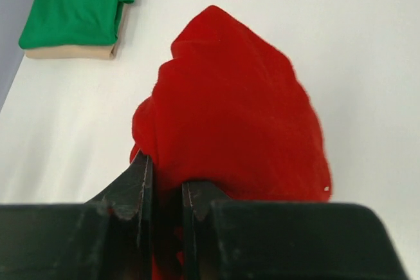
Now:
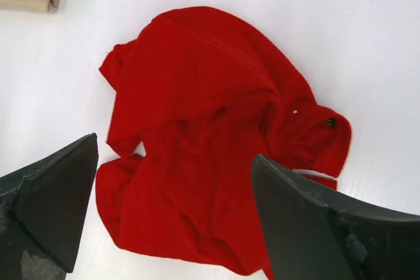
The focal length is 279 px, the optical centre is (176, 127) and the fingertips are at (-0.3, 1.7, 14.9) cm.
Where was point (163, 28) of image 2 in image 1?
[182, 75]
